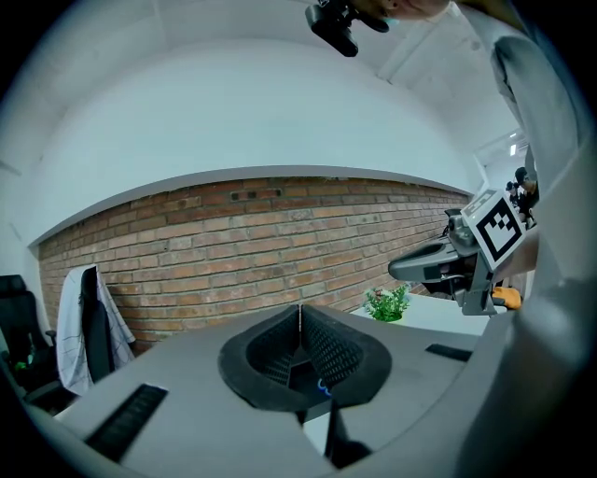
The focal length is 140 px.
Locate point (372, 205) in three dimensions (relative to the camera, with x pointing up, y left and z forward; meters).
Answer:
(0.192, -0.438, 0.785)

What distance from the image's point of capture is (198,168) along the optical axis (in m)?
0.425

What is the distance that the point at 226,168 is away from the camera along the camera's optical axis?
45.4 centimetres

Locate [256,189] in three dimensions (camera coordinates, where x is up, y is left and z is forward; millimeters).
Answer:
(227, 206, 621)

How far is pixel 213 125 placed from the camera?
0.446 m

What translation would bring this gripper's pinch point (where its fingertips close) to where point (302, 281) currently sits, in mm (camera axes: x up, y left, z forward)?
(-147, -4, 515)

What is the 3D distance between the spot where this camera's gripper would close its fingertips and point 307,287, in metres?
0.546

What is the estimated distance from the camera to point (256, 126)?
490 mm

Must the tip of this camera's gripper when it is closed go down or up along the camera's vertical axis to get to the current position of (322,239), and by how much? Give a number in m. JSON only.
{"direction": "up", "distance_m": 0.044}

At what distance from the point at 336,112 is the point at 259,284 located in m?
0.946

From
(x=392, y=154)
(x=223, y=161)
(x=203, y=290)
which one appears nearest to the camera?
(x=223, y=161)

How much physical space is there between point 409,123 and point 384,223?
0.910m

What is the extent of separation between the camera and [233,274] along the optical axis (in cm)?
55.4

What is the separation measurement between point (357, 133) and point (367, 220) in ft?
1.580

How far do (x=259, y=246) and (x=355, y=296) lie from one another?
0.550 meters

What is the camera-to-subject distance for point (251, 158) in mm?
477

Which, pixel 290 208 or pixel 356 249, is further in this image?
pixel 356 249

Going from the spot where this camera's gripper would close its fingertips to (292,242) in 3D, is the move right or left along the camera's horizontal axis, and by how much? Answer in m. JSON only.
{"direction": "left", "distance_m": 0.043}

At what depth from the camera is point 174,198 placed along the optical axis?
51.9cm

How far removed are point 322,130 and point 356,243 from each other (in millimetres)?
593

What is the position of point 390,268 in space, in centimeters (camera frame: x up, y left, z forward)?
(-4.8, -14.1, 19.6)

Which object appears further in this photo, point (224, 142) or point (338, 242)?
point (338, 242)

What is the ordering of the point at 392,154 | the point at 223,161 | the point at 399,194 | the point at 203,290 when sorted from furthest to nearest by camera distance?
the point at 399,194 > the point at 392,154 > the point at 203,290 > the point at 223,161

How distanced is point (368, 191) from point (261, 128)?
2.225 feet

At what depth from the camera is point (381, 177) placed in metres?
0.738

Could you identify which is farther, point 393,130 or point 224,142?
point 393,130

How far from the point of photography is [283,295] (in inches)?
23.42
